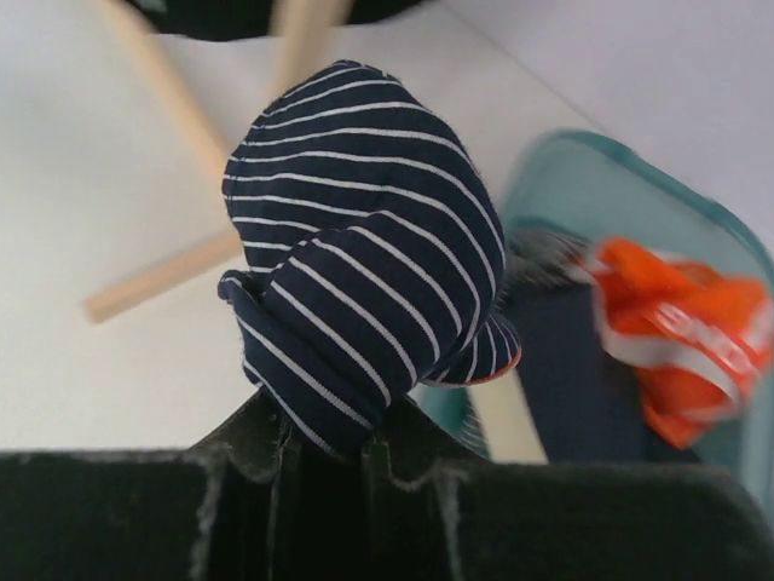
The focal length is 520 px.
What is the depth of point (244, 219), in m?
0.130
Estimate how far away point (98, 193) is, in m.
0.399
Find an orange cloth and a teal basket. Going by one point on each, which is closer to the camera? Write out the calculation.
Orange cloth: at (687, 321), depth ~ 36.6 cm
Teal basket: at (588, 193), depth ~ 46.2 cm
Depths: 36.6 < 46.2
Closer: orange cloth
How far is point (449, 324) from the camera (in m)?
0.097
